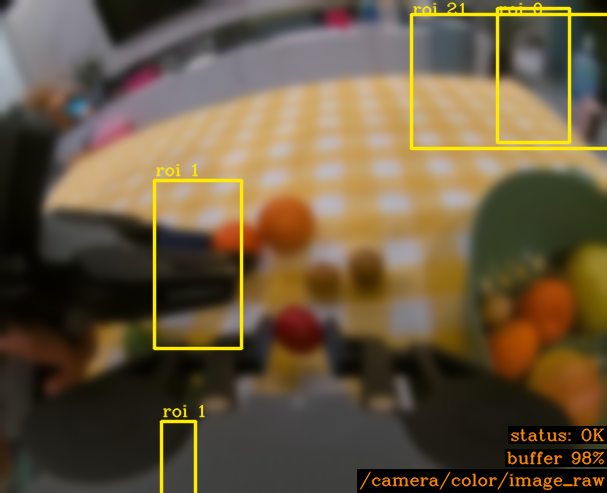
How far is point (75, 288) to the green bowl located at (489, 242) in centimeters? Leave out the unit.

23.8

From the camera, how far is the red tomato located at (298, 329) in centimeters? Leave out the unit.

13.6

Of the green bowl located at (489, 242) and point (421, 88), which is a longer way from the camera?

point (421, 88)

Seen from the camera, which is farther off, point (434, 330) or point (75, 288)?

point (434, 330)

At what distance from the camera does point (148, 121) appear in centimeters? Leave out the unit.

165.0

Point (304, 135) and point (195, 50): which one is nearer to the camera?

point (304, 135)

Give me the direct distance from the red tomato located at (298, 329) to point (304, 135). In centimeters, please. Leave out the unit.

29.6

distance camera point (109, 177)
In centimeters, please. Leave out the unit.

44.6

